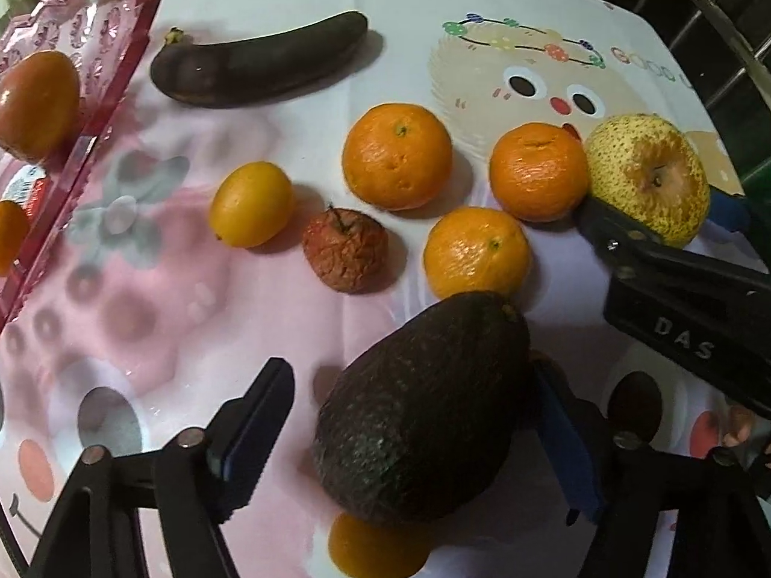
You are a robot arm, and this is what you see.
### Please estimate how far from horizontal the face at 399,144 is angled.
15 degrees

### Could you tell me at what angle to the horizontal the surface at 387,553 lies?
7 degrees

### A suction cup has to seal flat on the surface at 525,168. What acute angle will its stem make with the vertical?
37 degrees

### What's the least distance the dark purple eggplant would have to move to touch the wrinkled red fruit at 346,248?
83 millimetres

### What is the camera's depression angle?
74 degrees

